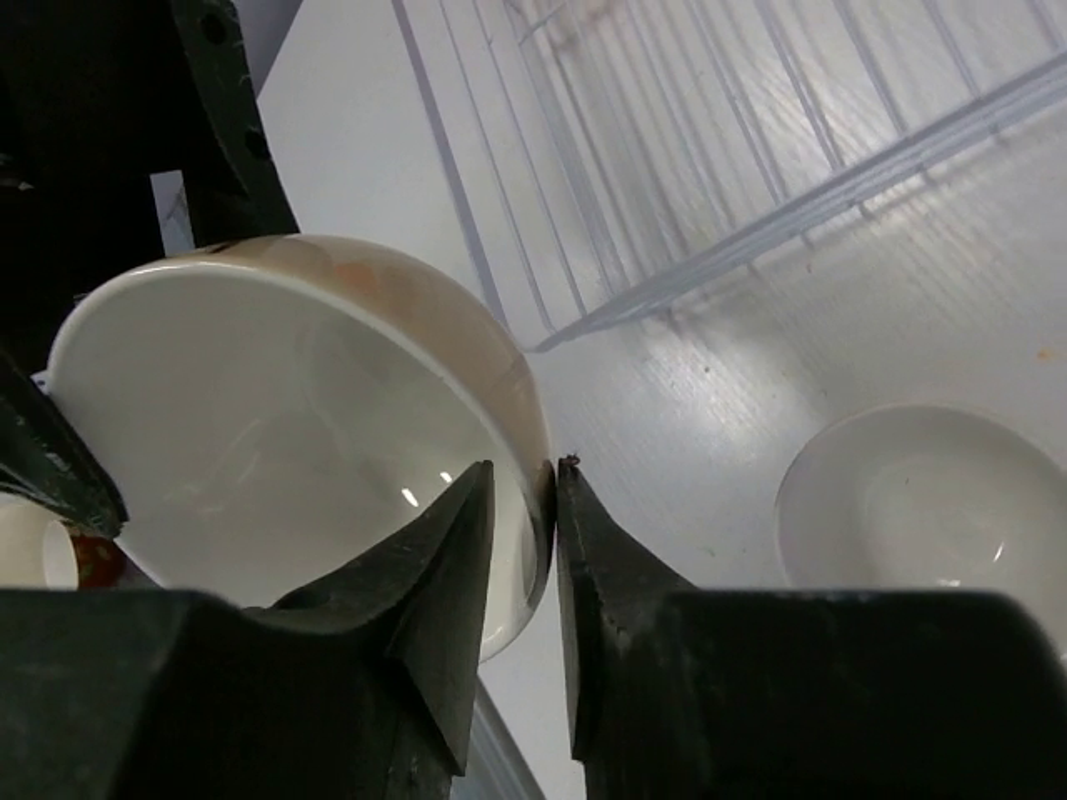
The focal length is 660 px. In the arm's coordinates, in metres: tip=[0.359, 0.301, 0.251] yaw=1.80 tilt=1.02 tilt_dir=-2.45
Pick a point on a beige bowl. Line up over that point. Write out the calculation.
Beige bowl: at (279, 395)
Spot straight below the gripper: (813, 427)
Error right in the picture ≈ -0.080 m
Error up in the picture ≈ 0.018 m
Picture right, in the arm's axes = (cos(yaw), sin(yaw)) = (cos(1.80), sin(1.80)) = (-0.227, 0.974)
Picture up, in the arm's axes = (-sin(yaw), cos(yaw)) = (-0.974, -0.227)
Move = error right × picture right + error up × picture up = -0.080 × (-0.227, 0.974) + 0.018 × (-0.974, -0.227) = (0.001, -0.082) m
Goal = tip + move = (0.359, 0.301) + (0.001, -0.082) = (0.360, 0.219) m
Length of the move = √(0.001² + (-0.082)²) = 0.082 m
Lined up before moving (within 0.02 m)? 0.082 ≥ 0.02, so no
